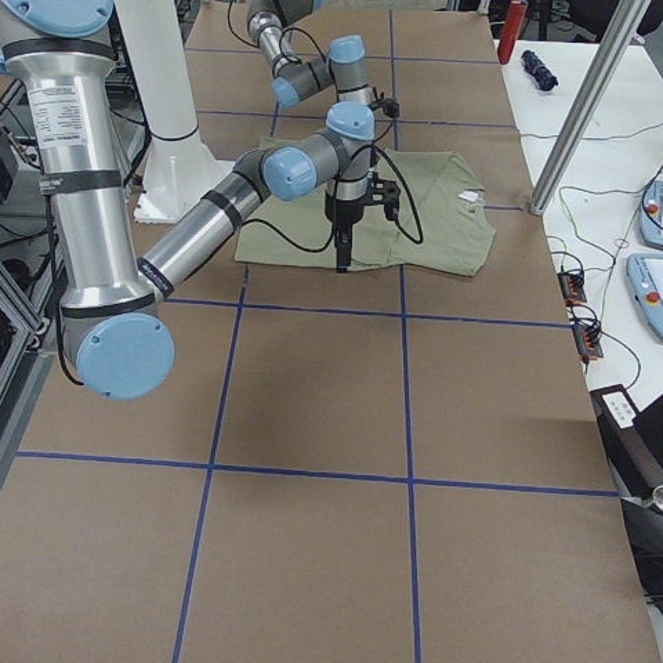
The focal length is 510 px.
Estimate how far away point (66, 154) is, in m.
0.580
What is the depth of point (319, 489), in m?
0.995
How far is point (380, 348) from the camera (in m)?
1.179
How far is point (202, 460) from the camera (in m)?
1.026
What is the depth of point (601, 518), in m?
0.962
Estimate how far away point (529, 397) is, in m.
1.110
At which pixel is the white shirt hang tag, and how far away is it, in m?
(467, 195), 1.473 m
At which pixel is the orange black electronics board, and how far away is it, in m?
(587, 332), 1.283 m
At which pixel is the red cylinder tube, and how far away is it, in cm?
(514, 20), 197.6 cm
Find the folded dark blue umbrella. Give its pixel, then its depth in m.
(546, 80), 1.966 m
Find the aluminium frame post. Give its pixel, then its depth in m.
(625, 24), 1.019 m
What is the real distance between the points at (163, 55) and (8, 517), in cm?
98.7
